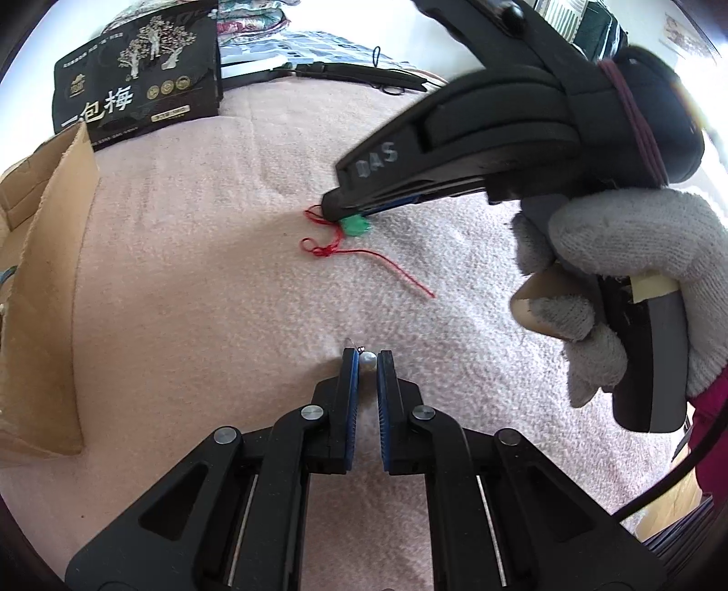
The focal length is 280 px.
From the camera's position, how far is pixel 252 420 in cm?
9.9

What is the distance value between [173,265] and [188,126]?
7.91 inches

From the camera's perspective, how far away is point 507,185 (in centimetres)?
6.7

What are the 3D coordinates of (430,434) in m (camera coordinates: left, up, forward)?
(-0.018, -0.042, 0.069)

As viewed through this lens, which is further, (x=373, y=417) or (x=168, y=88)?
(x=168, y=88)

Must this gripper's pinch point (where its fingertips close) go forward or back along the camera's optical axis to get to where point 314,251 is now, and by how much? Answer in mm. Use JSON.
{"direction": "forward", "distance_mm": 20}

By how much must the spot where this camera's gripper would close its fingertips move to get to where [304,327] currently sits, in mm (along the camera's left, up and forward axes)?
(27, 16, -5)

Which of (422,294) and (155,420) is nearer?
(155,420)

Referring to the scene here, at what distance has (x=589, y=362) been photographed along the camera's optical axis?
7.5cm

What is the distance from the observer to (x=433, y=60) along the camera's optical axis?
4.535 feet

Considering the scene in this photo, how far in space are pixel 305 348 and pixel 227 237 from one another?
0.263 feet

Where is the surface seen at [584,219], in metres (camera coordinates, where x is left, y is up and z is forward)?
(-0.051, 0.016, 0.049)

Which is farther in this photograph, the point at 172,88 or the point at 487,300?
the point at 172,88

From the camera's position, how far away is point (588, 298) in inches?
2.91

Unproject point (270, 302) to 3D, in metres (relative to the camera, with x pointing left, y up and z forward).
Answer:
(0.045, -0.008, 0.129)

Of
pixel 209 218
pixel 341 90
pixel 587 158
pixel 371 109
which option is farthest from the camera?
pixel 341 90

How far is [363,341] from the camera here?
0.128 metres

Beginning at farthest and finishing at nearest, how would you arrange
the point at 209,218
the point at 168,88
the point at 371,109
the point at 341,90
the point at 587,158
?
the point at 341,90, the point at 371,109, the point at 168,88, the point at 209,218, the point at 587,158

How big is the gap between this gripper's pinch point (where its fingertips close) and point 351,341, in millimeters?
12

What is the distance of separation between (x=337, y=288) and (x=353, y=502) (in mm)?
101

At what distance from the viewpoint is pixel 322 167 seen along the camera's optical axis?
19.8cm

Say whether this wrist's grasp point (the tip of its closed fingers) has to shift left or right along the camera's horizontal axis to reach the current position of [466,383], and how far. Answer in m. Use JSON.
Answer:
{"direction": "right", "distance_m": 0.050}

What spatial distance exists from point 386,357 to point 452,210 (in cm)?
13.1

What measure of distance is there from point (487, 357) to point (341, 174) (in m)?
0.114

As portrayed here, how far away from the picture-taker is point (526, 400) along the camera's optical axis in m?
0.124

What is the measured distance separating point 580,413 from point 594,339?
9.3cm

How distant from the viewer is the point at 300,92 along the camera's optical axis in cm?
29.7
